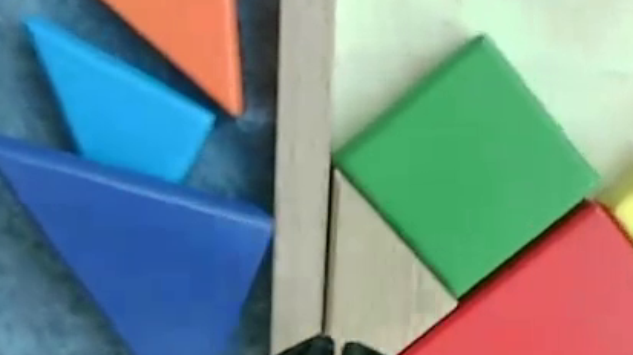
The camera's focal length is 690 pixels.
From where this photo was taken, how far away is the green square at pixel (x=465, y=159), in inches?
4.9 in.
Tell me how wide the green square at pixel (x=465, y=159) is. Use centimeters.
3.4 cm.
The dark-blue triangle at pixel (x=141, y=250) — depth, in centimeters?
11.8 cm.
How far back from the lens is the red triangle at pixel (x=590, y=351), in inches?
5.3 in.
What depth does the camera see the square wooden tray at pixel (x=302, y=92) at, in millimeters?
121 mm.
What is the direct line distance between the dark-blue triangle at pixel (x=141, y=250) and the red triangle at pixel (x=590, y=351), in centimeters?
8.5 cm.
